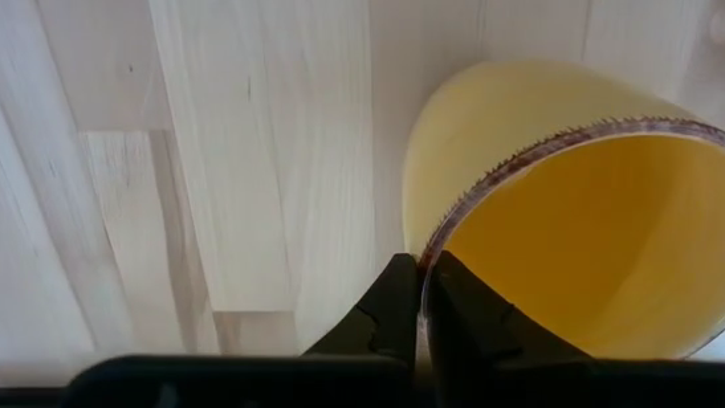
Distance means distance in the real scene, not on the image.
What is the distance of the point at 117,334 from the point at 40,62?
0.148 meters

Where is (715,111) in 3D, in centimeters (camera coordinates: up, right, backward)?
(4.3, 16.3, -18.9)

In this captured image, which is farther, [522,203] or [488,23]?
[488,23]

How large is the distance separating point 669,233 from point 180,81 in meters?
0.200

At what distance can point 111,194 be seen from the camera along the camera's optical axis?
0.218 m

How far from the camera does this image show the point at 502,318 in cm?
6.8

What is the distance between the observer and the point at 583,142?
0.278 feet

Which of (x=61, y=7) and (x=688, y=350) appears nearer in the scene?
(x=688, y=350)

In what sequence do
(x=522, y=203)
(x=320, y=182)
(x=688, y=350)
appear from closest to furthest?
(x=688, y=350)
(x=522, y=203)
(x=320, y=182)

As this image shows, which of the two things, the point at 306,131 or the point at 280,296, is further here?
the point at 280,296

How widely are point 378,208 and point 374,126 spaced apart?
0.041 meters

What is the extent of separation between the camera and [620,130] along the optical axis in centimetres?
8.5

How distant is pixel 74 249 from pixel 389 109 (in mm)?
181

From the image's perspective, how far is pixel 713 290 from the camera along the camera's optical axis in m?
0.120

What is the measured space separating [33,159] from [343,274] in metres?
0.162

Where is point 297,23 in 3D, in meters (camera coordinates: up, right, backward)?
(0.077, -0.027, -0.182)

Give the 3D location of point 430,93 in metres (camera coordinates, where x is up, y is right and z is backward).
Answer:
(0.050, 0.030, -0.191)

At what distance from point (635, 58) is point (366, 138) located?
0.124 metres

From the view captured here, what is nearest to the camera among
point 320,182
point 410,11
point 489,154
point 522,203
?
point 489,154

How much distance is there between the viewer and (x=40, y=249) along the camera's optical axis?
0.763 feet

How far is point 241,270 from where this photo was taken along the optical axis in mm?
231

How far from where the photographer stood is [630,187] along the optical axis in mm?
138

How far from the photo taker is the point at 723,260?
11.8 cm
